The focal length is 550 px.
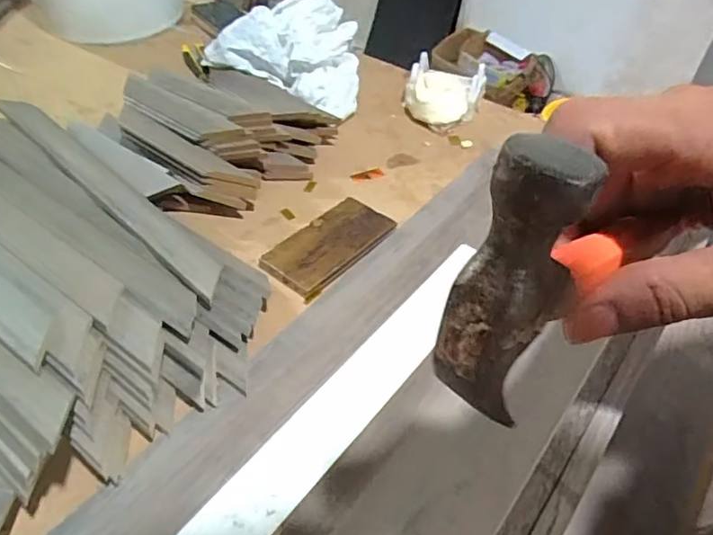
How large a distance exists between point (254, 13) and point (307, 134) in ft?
0.726

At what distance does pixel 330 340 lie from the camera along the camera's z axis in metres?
0.540

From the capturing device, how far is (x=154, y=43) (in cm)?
99.3

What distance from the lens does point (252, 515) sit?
39.6 cm

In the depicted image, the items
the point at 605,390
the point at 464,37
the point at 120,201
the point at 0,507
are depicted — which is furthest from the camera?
the point at 464,37

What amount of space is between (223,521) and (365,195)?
42.7 centimetres

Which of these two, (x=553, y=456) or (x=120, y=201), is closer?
(x=553, y=456)

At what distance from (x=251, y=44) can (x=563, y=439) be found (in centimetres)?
76.3

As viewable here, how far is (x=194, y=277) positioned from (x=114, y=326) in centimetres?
10.1

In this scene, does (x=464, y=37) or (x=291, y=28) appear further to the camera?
(x=464, y=37)

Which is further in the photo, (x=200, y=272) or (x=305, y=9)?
(x=305, y=9)

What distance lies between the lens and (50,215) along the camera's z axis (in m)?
0.593

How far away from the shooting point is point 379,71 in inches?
37.90

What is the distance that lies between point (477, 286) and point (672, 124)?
0.239ft

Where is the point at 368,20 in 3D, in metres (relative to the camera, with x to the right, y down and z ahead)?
(0.054, -1.138, 2.614)

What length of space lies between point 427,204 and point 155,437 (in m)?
0.407

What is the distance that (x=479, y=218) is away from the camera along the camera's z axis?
676 mm

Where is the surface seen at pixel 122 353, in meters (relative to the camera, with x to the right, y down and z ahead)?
(-0.192, 0.071, 0.453)

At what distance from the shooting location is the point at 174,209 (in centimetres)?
67.8

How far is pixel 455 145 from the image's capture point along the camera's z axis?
2.664ft

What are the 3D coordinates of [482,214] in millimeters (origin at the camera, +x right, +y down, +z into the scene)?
(154, -64, 681)

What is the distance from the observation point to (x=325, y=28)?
0.906 meters

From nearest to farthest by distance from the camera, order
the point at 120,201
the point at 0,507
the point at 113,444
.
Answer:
the point at 0,507
the point at 113,444
the point at 120,201
